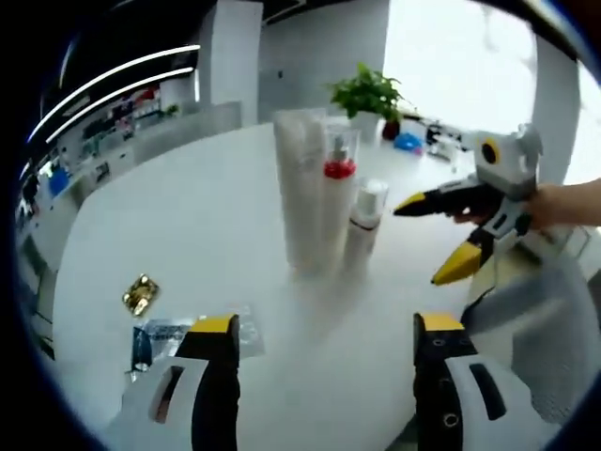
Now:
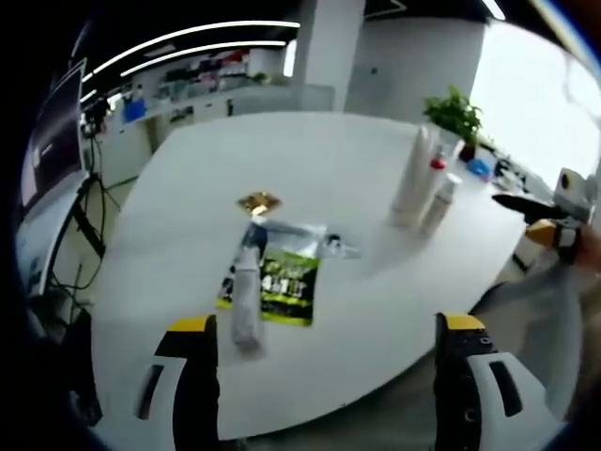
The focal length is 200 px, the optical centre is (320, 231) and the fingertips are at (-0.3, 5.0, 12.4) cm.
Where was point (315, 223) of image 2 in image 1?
[202, 311]
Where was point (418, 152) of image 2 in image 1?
[291, 163]
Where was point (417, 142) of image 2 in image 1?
[283, 149]
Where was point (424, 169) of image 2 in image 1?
[317, 184]
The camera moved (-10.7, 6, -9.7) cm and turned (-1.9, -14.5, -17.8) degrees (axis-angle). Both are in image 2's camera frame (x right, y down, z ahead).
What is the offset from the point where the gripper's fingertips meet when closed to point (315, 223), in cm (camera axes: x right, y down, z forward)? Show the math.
In image 1: (202, 311)
Lens distortion: too large to triangulate
Depth by eye ≈ 32.3 cm
Right of the camera = (x - centre x) * depth / focal length = (315 - 320) * 32.3 / 200 = -0.8 cm
Down from the camera = (y - centre y) * depth / focal length = (223 - 231) * 32.3 / 200 = -1.3 cm
Offset = (right, down, depth) - fingertips = (-0.8, -1.3, 32.3) - (-0.3, 5.0, 12.4) = (-0.5, -6.3, 19.9) cm
Between the fingers? no
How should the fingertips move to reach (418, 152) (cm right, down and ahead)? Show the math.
In image 1: (291, 163)
Lens distortion: too large to triangulate
Depth by eye ≈ 24.1 cm
Right of the camera ≈ 13.8 cm
Down from the camera ≈ -11.0 cm
Offset = (right, down, depth) - fingertips = (13.8, -11.0, 24.1) - (-0.3, 5.0, 12.4) = (14.1, -16.0, 11.7) cm
Between the fingers? no
